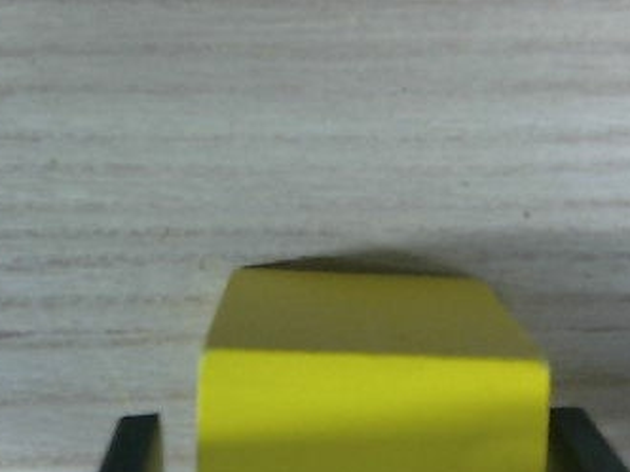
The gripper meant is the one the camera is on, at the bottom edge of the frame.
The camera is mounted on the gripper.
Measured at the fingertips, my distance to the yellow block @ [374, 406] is 1.7 inches.
